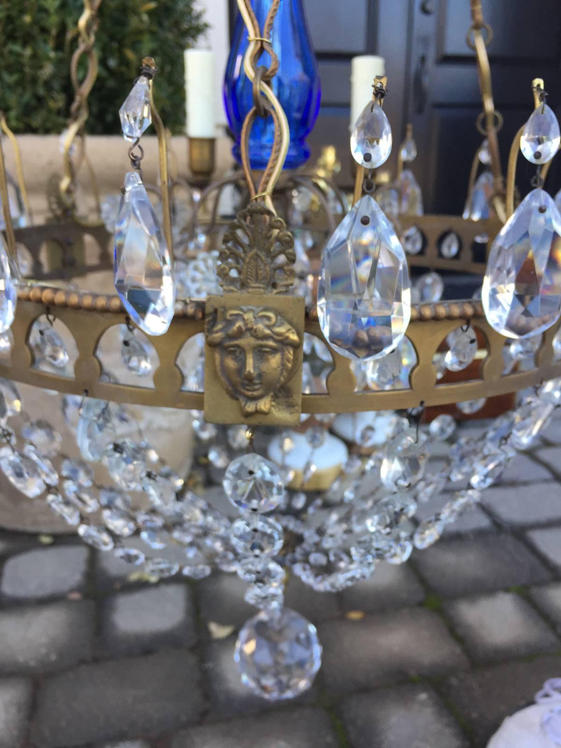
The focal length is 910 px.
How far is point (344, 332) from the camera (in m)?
0.364
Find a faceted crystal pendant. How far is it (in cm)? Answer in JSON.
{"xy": [364, 284], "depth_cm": 36.2}
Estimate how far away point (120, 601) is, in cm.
85.4
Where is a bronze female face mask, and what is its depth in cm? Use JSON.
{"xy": [253, 355], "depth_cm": 37.6}
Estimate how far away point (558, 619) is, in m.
0.835
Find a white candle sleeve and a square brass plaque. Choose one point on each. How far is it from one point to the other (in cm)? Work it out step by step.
White candle sleeve: at (200, 93), depth ≈ 78.1 cm
Square brass plaque: at (254, 359), depth ≈ 37.7 cm
Offset in the image plane ≈ 24.3 cm
Depth offset = 78.1 - 37.7 = 40.4 cm
Straight-line distance = √(offset in the image plane² + depth offset²) = √(24.3² + 40.4²) = 47.1 cm
